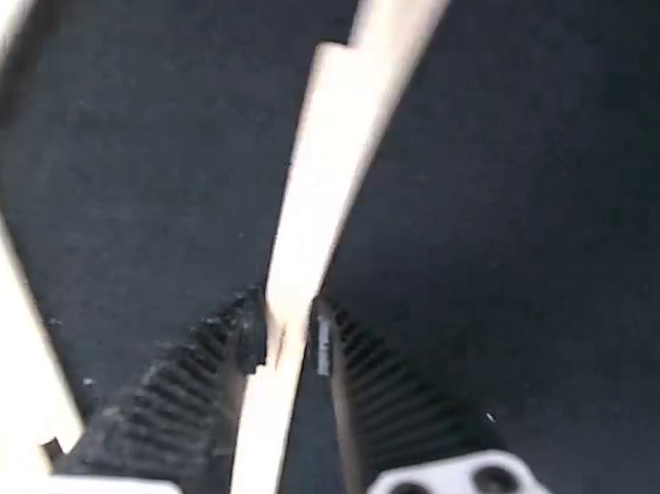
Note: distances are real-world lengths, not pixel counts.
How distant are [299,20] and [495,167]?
0.158 ft

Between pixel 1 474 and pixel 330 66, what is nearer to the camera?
pixel 330 66

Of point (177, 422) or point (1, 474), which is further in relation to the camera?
point (1, 474)

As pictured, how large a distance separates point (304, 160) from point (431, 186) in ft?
0.088

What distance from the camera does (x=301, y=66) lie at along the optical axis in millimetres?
103

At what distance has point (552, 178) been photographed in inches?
4.41

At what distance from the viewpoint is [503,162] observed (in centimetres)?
11.1

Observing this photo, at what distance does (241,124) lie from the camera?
107mm

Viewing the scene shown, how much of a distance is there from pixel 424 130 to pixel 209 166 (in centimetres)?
4.4

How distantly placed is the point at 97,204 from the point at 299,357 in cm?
5.5

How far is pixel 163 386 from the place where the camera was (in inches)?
3.81

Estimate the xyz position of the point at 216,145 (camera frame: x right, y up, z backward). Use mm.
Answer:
(-23, 20, -109)

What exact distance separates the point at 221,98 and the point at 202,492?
0.228ft

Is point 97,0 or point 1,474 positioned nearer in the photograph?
point 97,0

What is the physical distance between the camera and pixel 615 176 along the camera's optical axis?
0.367 ft

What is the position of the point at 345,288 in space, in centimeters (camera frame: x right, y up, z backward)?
(0.3, -0.9, -12.1)

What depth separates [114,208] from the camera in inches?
4.49

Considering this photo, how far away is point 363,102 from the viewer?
10.6 centimetres

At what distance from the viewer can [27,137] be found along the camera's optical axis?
108 mm

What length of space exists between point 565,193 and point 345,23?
2.22 inches

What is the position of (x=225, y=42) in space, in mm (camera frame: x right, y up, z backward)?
(-20, 38, -102)
